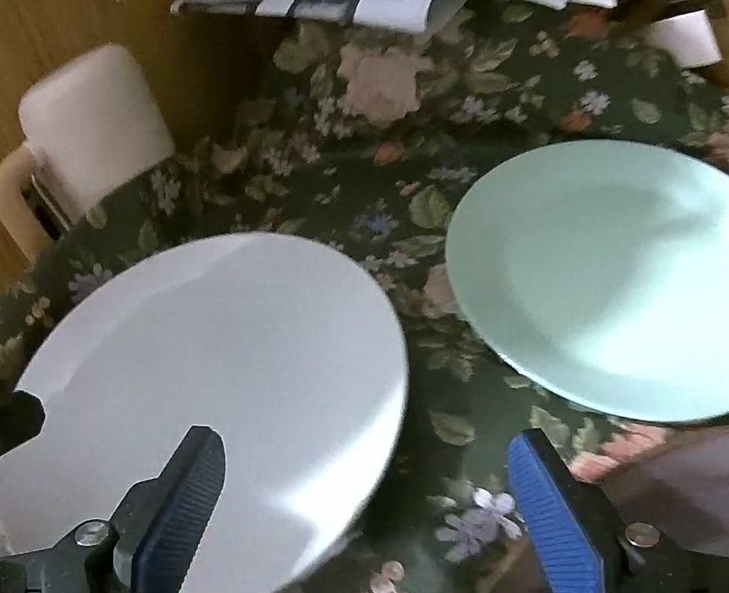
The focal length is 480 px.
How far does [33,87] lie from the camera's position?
0.227 m

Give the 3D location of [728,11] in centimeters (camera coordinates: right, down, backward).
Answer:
(25.5, -20.4, -22.5)

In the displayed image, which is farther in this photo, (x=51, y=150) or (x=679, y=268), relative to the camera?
(x=51, y=150)

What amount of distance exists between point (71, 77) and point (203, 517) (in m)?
0.244

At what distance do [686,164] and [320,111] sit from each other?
9.34 inches

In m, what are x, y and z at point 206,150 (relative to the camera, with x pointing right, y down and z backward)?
(-0.104, -0.097, -0.299)

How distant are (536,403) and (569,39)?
0.632 feet

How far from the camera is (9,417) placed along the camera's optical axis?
0.453 ft

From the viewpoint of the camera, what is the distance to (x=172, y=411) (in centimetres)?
20.2

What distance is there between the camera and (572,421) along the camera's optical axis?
16.2cm

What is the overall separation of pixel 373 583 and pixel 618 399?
0.108m

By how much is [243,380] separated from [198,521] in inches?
4.88

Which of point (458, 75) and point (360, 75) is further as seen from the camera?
point (360, 75)

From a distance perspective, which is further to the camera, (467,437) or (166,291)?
(166,291)

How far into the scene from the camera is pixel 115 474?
182mm

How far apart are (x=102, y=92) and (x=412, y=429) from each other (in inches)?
9.18

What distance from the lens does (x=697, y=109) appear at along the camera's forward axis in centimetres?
22.1

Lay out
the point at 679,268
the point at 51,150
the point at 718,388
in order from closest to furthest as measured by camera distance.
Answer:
the point at 718,388
the point at 679,268
the point at 51,150

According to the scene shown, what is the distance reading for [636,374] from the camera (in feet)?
0.561

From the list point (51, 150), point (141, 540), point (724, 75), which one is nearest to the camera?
point (141, 540)

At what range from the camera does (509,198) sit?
252 mm

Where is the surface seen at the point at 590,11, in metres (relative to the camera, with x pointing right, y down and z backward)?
(0.122, -0.156, -0.210)

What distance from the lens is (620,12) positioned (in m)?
0.217
